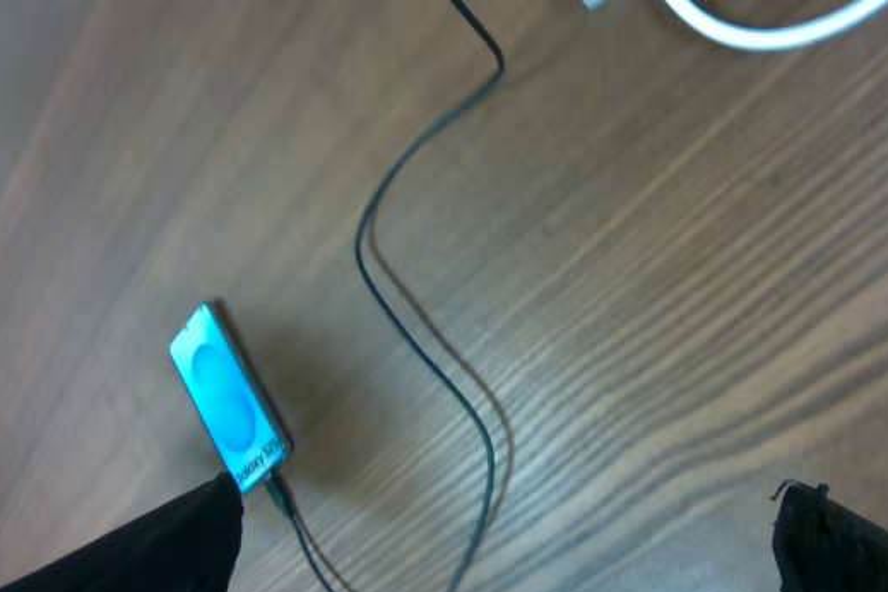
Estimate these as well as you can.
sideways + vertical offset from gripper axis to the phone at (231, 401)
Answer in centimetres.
left by 21.9, then down by 17.5
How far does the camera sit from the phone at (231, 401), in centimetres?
43.1
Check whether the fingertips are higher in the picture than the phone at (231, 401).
no
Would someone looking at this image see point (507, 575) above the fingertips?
no
